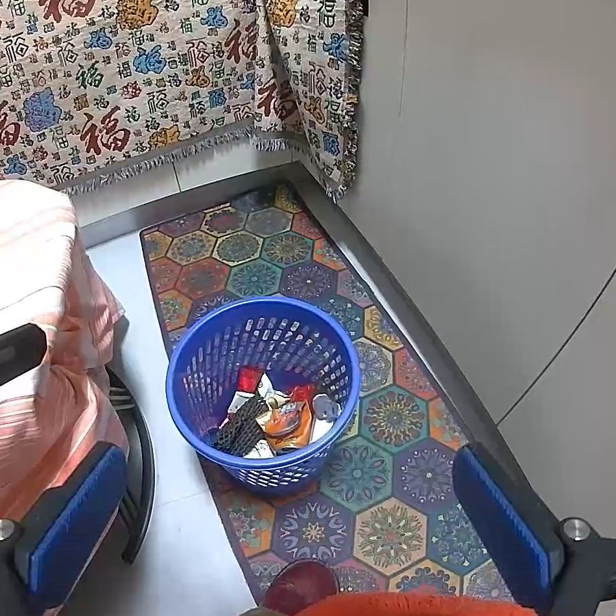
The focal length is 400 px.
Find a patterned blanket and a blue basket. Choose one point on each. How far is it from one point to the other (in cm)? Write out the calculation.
Patterned blanket: at (131, 55), depth: about 67.8 cm
Blue basket: at (300, 344), depth: about 64.4 cm
Offset across the image: about 72.1 cm
Depth offset = 67.8 - 64.4 = 3.4 cm
Total distance = sqrt(offset across the image^2 + depth offset^2) = sqrt(72.1^2 + 3.4^2) = 72.2 cm
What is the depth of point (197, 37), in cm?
70.2
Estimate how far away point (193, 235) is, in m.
1.064
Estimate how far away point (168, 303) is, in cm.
92.6
